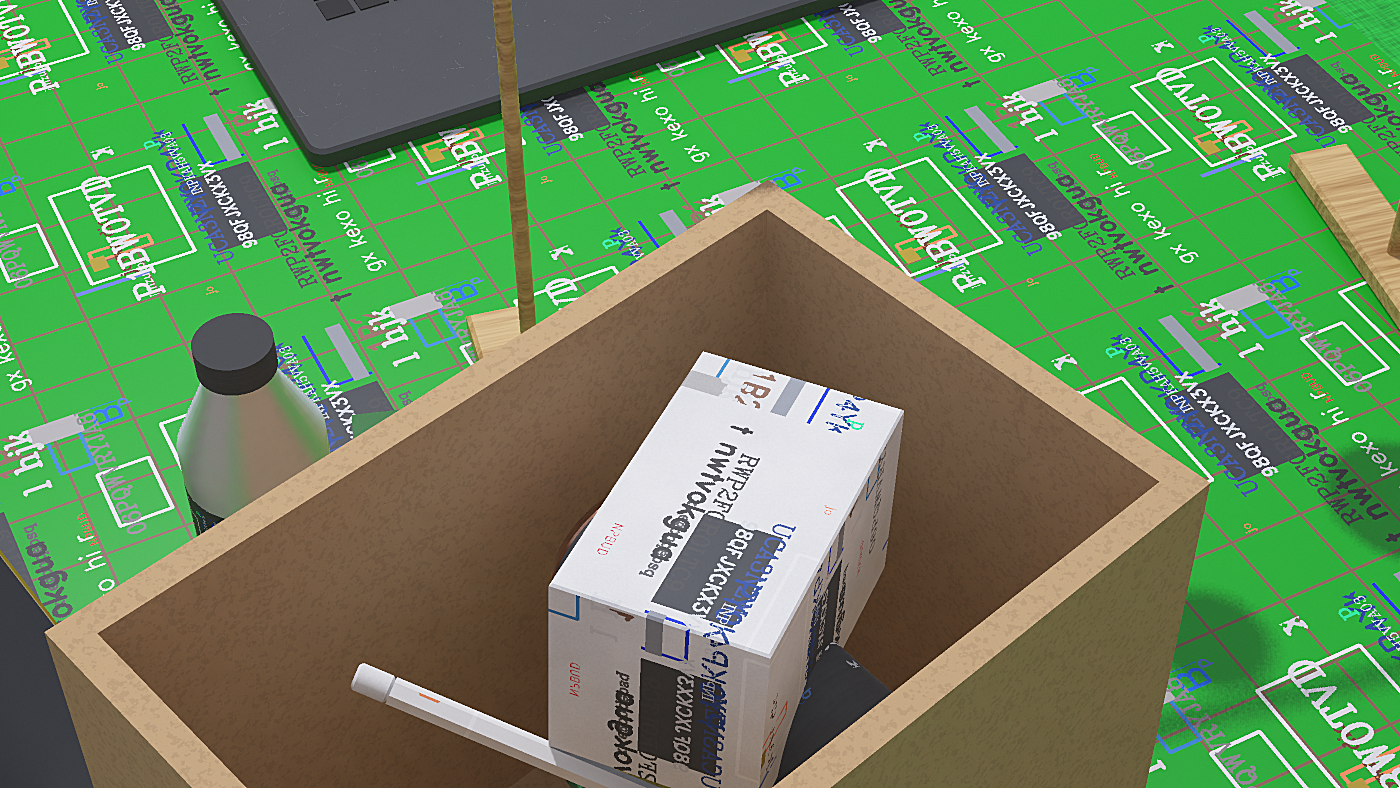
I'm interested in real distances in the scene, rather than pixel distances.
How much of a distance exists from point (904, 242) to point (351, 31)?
31.9 cm

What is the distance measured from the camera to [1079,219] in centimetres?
118.3

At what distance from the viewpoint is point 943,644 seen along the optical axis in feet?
3.013

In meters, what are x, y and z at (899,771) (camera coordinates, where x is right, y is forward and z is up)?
(0.058, 0.715, -0.111)

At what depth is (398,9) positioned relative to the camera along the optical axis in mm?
1284

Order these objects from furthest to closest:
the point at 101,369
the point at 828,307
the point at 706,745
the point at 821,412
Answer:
1. the point at 101,369
2. the point at 828,307
3. the point at 821,412
4. the point at 706,745

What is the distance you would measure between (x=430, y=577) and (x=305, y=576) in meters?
0.061

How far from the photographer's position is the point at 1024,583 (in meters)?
0.855

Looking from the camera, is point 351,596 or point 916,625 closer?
point 351,596

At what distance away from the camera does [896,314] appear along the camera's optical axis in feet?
2.724

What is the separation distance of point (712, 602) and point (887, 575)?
0.207 meters

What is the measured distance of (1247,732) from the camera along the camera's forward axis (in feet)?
3.179

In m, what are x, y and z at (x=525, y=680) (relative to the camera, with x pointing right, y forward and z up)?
(-0.065, 0.915, -0.107)

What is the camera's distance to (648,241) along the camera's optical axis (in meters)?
1.174

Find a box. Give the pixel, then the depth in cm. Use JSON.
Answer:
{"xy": [720, 576], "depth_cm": 73.6}

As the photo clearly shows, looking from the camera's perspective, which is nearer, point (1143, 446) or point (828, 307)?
point (1143, 446)

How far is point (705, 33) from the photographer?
127.0cm

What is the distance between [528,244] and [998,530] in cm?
24.9
